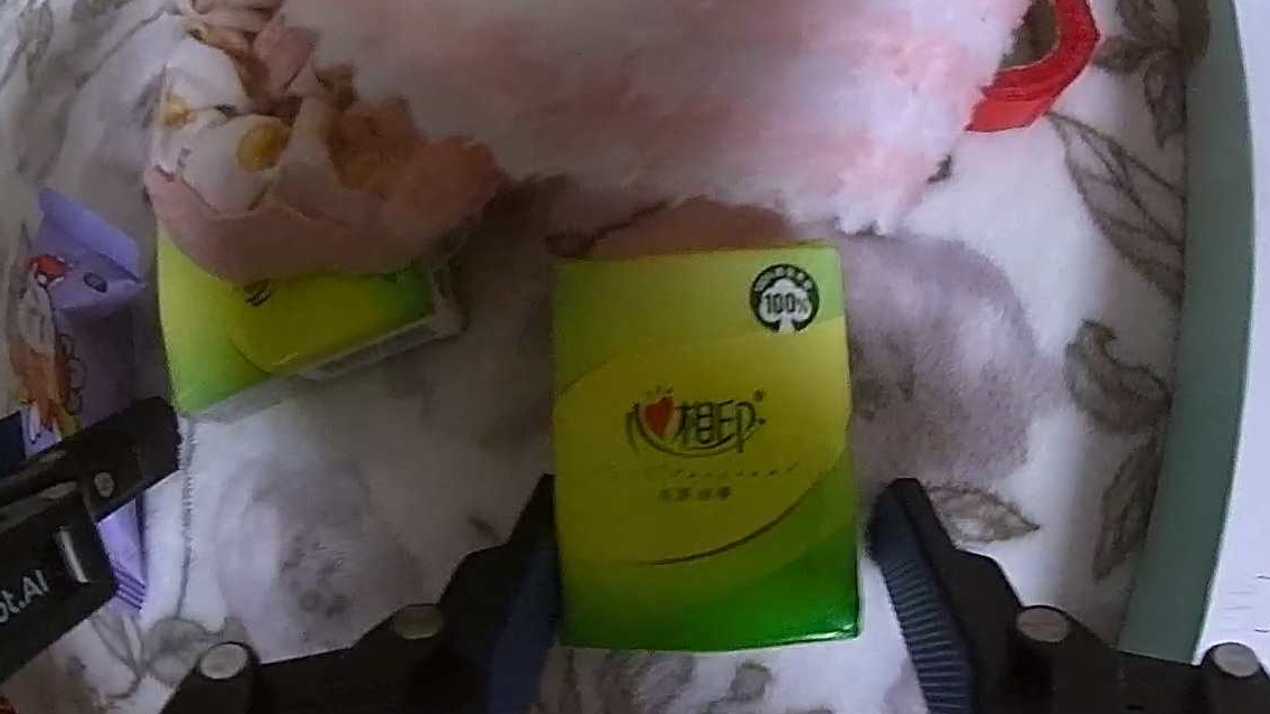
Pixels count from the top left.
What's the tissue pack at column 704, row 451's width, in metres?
Roughly 0.045 metres.
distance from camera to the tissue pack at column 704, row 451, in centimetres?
Estimated at 10.2 centimetres.
